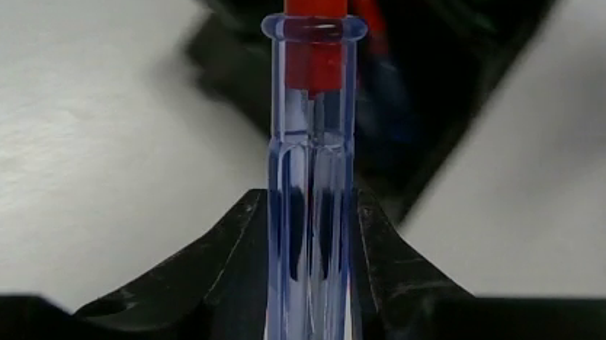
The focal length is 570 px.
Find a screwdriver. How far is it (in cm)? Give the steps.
Pixel: (310, 160)
Edge pixels: (272, 88), (354, 87)
Apparent span = √((354 − 272)² + (88 − 87)²) = 82 px
True span ≈ 1.9 cm
Depth = focal length × true span ÷ apparent span = 570 × 1.9 ÷ 82 = 13.2 cm
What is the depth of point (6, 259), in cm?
27.4
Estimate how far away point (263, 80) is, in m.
0.309
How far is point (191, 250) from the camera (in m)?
0.101
